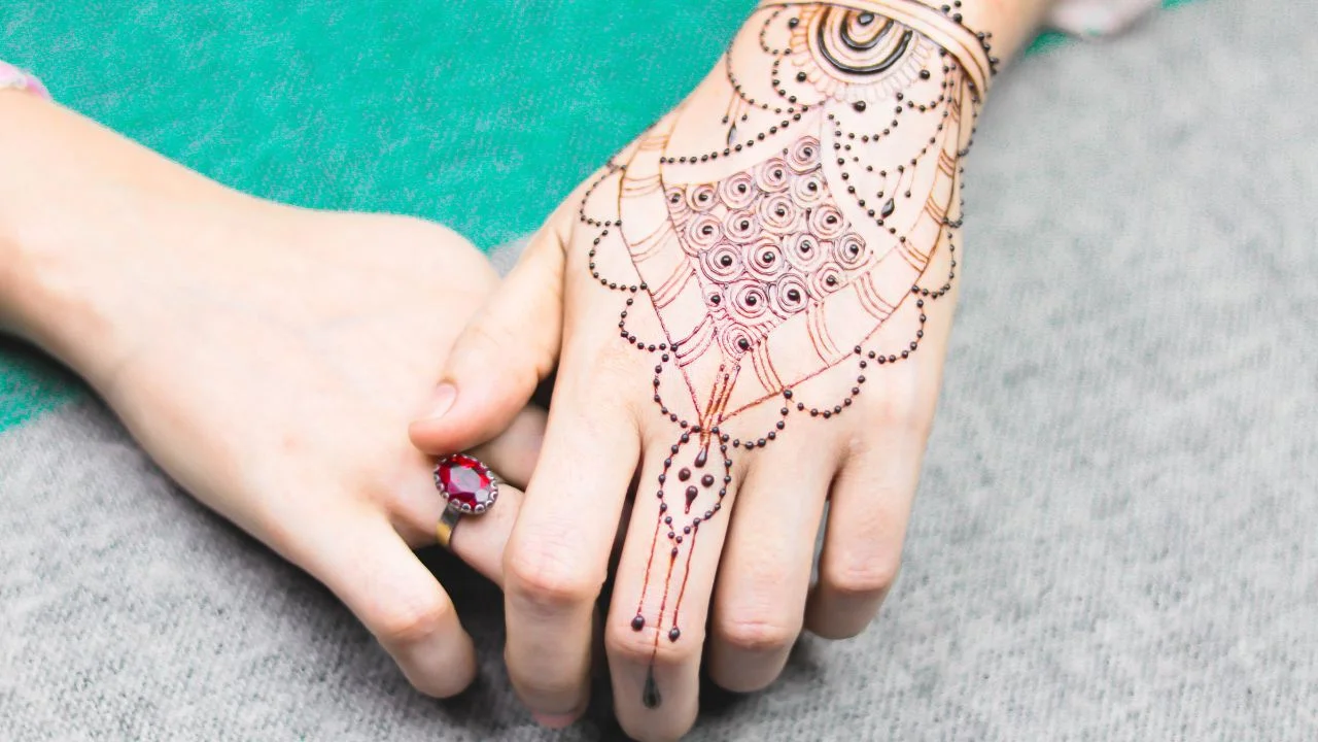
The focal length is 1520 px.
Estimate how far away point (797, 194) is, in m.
0.340
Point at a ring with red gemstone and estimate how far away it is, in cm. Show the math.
Position in the image: (462, 490)
Edge pixels: (446, 548), (474, 456)
Size in the image = sqrt((474 - 446)**2 + (548 - 456)**2) = 96 px
Real size ~ 2.0 cm
Depth = focal length * real size / size in the image = 1520 * 2.0 / 96 = 31.7 cm
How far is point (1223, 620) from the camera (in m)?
0.335
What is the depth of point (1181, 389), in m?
0.365
